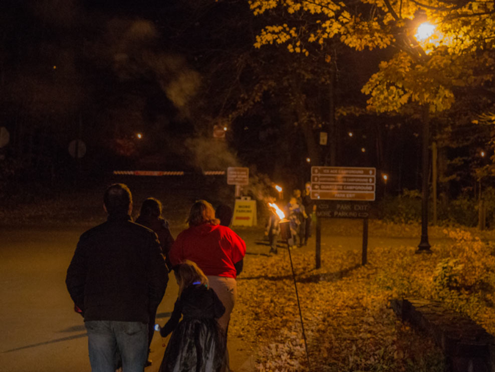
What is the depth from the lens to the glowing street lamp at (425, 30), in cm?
865.6
